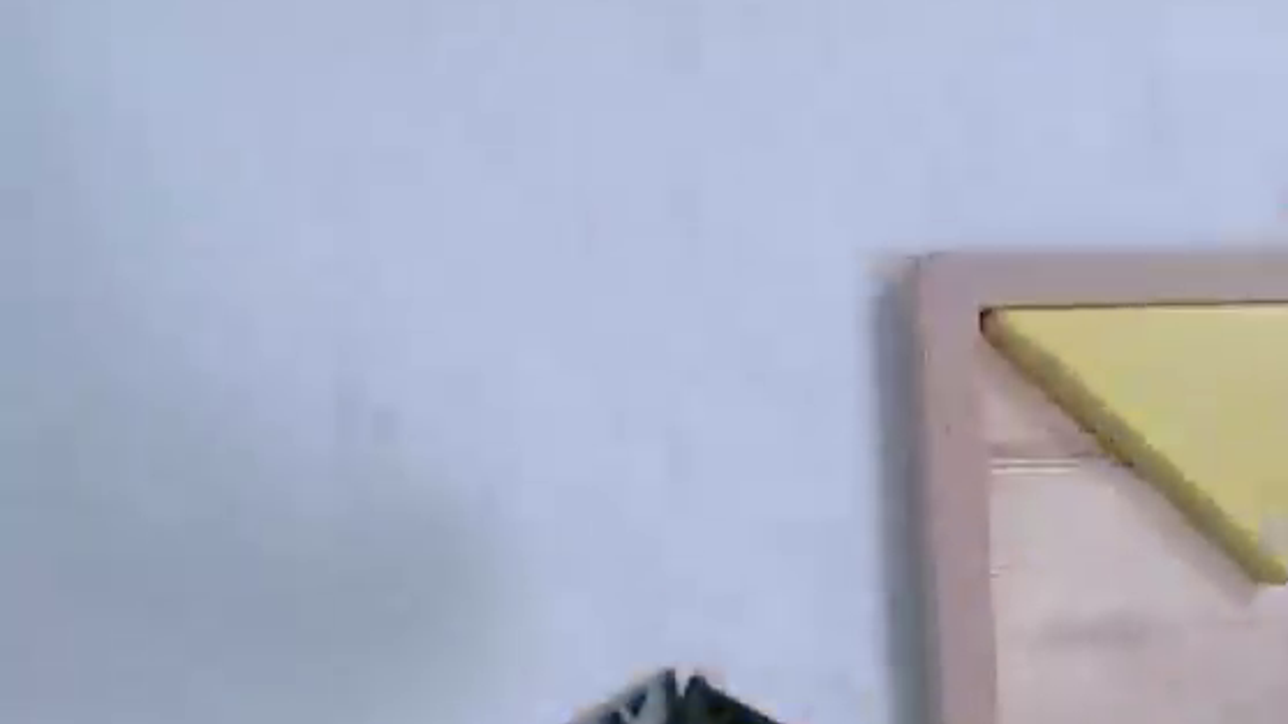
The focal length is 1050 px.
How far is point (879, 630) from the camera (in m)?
0.172
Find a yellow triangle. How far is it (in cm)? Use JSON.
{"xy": [1249, 415], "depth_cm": 17.2}
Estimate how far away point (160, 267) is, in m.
0.167
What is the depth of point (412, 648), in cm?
16.8
